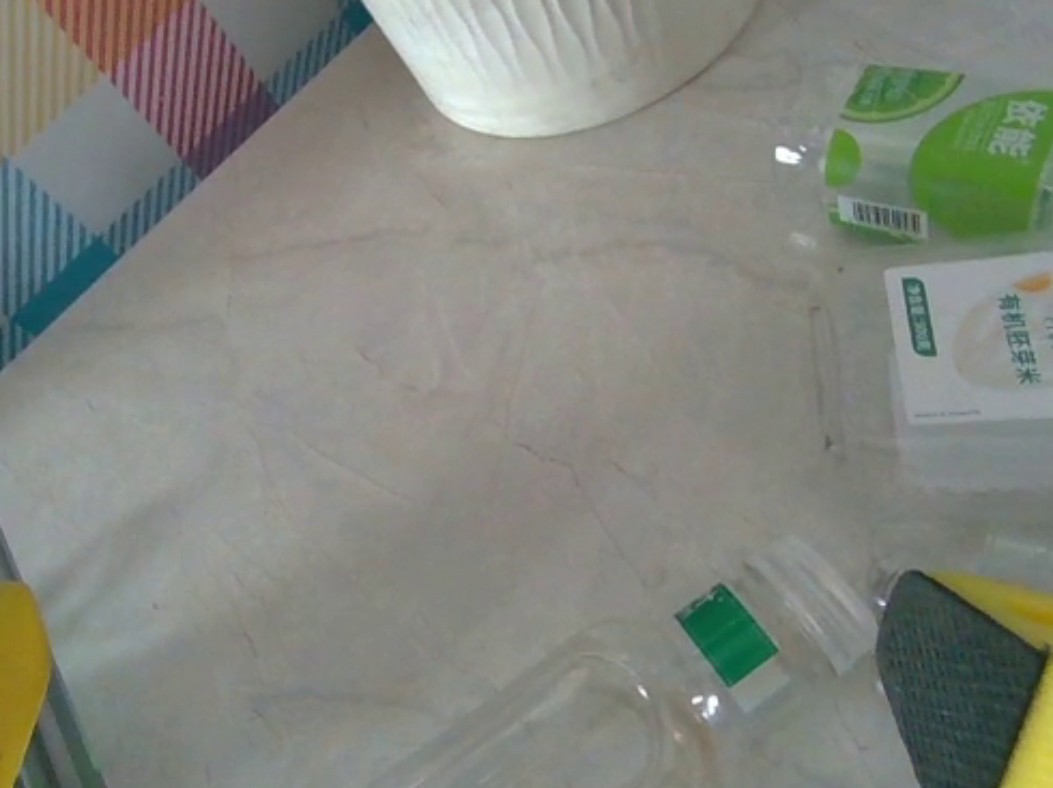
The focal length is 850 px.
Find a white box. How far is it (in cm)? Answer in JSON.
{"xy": [1019, 344], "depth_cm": 25.9}
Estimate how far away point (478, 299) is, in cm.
42.8
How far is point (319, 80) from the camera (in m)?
0.61
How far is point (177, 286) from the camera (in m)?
0.54
